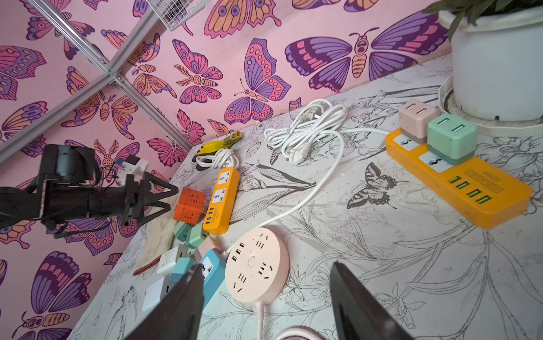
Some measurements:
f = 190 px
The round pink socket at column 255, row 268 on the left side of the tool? yep
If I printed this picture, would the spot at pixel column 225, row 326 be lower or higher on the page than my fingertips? lower
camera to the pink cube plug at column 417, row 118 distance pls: around 0.249 m
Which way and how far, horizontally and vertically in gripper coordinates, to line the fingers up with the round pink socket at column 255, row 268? 0.019 m left; 0.178 m down
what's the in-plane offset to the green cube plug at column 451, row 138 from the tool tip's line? 0.205 m right; 0.020 m up
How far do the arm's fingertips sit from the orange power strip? around 0.255 m
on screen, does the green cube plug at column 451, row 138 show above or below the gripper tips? above
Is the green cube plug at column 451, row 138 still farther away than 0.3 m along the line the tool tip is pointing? nope
